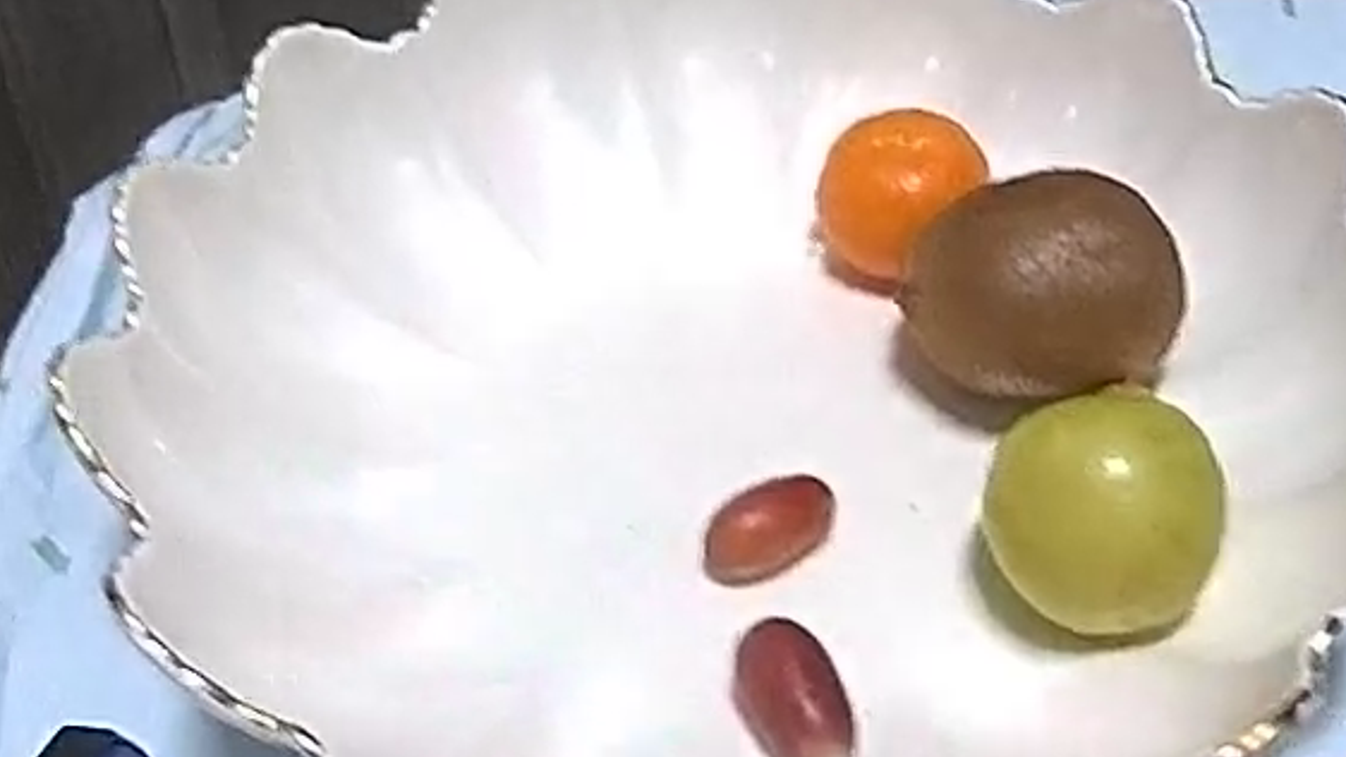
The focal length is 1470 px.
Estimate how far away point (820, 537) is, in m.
0.306
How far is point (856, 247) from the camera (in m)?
0.362
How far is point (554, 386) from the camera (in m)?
0.350
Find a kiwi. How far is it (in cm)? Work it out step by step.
Pixel: (1038, 288)
Edges: (904, 308), (1178, 262)
Span in pixels = sqrt((1178 - 904)^2 + (308 - 262)^2) = 278 px
True span: about 6.1 cm
Depth = focal length * true span / span in pixels = 1470 * 6.1 / 278 = 32.3 cm
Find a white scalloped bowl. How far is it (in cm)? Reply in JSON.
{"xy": [439, 374], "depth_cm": 34.9}
